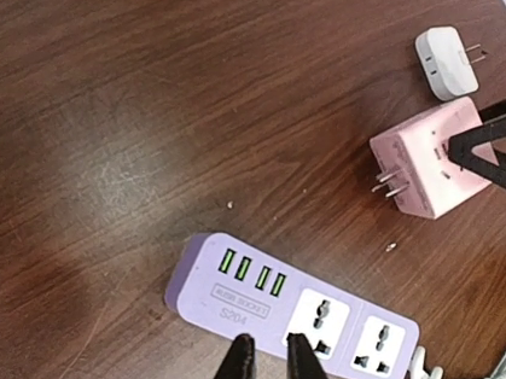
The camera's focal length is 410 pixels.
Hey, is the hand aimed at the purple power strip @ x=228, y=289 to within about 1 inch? No
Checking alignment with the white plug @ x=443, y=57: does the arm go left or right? Right.
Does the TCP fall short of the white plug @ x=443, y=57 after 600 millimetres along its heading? No
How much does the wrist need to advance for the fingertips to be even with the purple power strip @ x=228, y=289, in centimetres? 8.3 centimetres in the pointing direction.
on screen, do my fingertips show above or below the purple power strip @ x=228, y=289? In the picture, the fingertips are below the purple power strip @ x=228, y=289.
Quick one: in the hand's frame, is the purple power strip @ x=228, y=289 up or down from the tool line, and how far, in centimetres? Shift 6.0 centimetres down.
